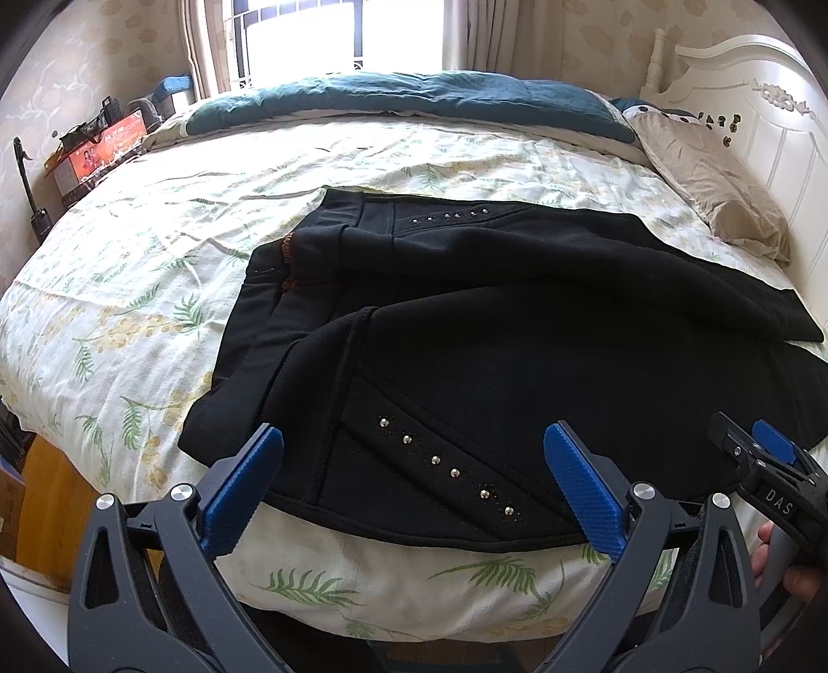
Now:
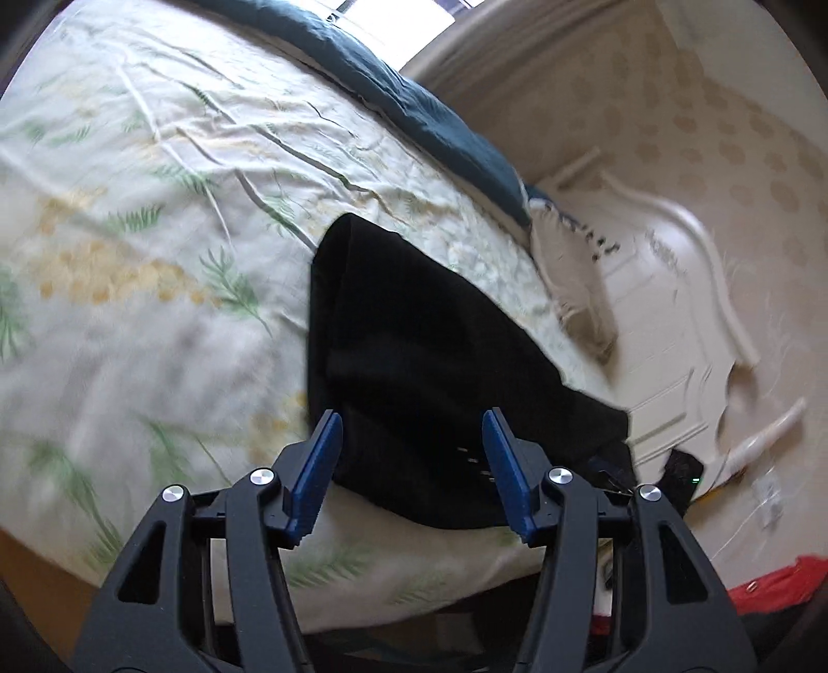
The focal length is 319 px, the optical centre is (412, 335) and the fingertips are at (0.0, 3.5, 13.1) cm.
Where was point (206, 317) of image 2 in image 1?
[168, 338]
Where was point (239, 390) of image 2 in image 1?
[171, 376]
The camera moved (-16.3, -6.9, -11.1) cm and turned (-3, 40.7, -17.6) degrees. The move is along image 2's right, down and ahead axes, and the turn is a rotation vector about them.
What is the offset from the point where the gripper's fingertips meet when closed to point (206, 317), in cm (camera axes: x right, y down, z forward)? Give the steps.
Same point in image 1: (168, 338)
Lens distortion: too large to triangulate
Depth by eye ≈ 13.5 cm
Right of the camera ≈ -10.3 cm
Down from the camera ≈ -0.9 cm
From the fingertips = (right, down, depth) - fingertips = (-10.3, -0.9, 13.5) - (0.0, 3.5, 13.1) = (-10.3, -4.4, 0.4) cm
Between the fingers? no
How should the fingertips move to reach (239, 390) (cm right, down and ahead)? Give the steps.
Same point in image 1: (171, 376)
Lens distortion: too large to triangulate
Depth by eye ≈ 13.3 cm
Right of the camera ≈ -8.2 cm
Down from the camera ≈ 2.6 cm
From the fingertips = (right, down, depth) - fingertips = (-8.2, 2.6, 13.3) - (0.0, 3.5, 13.1) = (-8.2, -0.9, 0.2) cm
Between the fingers? no
